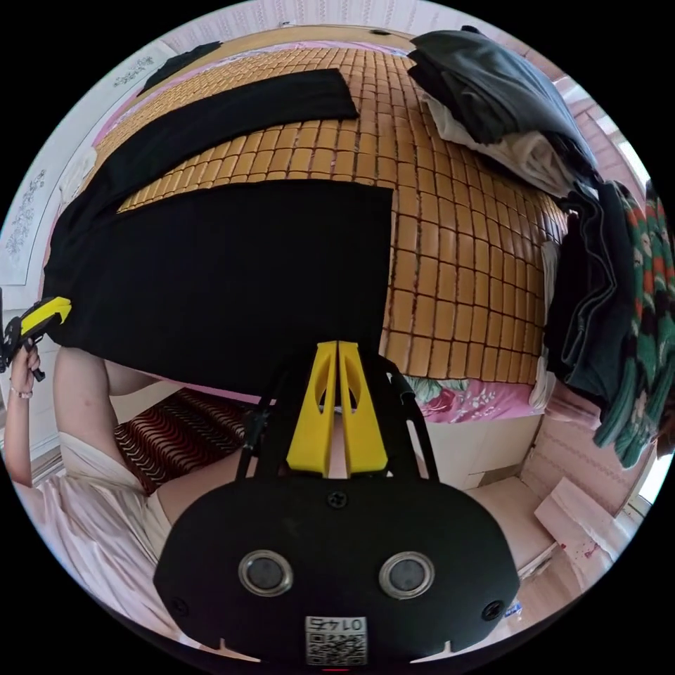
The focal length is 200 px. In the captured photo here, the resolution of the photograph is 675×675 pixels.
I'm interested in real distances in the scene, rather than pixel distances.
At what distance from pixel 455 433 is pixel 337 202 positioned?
3.500 ft

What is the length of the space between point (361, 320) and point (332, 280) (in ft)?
0.156

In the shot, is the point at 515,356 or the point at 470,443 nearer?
the point at 515,356

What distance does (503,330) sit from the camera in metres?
0.199

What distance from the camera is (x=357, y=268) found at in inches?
7.19

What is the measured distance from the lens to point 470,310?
0.642 ft

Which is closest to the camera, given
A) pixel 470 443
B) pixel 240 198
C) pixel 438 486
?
pixel 438 486

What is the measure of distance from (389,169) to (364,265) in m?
0.134

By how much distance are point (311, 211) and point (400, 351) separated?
0.171m

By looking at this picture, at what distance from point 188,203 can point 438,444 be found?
1178 mm

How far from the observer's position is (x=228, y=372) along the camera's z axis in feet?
0.636

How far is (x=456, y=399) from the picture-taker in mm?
212

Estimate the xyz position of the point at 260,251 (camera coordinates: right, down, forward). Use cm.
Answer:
(-7.8, -9.3, 17.6)

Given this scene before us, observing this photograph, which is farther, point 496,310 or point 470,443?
point 470,443

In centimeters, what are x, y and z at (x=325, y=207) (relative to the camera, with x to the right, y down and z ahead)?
(-1.3, -14.0, 17.3)

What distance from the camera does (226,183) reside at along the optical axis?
0.170 m

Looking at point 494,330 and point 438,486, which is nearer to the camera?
point 438,486

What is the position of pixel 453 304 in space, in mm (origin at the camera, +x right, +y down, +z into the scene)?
(128, -44, 195)

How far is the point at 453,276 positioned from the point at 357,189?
142mm

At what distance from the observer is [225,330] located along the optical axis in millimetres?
185

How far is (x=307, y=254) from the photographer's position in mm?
179

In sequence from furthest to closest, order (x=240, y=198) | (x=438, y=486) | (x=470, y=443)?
(x=470, y=443) > (x=240, y=198) > (x=438, y=486)

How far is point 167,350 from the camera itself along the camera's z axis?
0.612 ft
